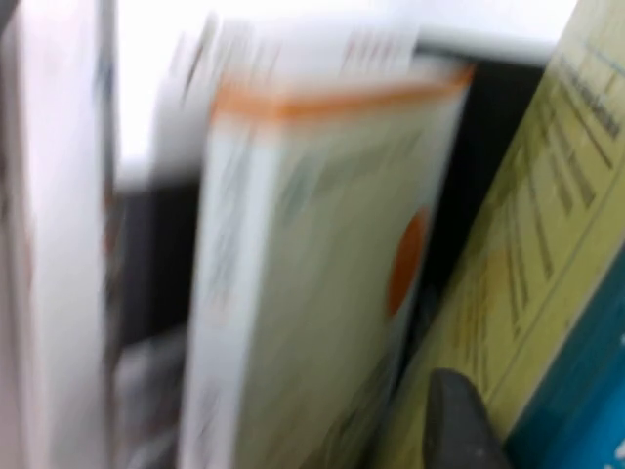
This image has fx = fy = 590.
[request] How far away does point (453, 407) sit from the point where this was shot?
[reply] 9.3cm
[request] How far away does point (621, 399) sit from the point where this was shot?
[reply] 8.3cm
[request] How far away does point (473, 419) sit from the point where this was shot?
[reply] 9.0cm
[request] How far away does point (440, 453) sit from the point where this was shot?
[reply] 8.1cm
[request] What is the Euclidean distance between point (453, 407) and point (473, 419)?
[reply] 0.4cm
